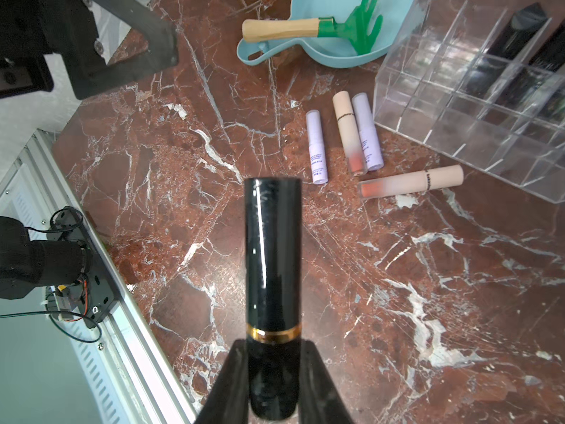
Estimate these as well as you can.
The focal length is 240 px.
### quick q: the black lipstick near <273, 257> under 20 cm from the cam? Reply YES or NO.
YES

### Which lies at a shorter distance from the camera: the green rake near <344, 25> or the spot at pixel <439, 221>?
The spot at pixel <439, 221>, I think.

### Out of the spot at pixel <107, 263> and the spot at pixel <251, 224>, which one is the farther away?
The spot at pixel <107, 263> is deeper.

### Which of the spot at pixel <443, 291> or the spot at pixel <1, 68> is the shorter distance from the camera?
Looks like the spot at pixel <1, 68>.

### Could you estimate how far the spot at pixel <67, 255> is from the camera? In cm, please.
34.1 cm or so.

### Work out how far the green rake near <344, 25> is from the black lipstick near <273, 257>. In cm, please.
About 31.7 cm.

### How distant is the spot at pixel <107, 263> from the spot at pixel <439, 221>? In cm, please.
About 45.6 cm, straight-line.

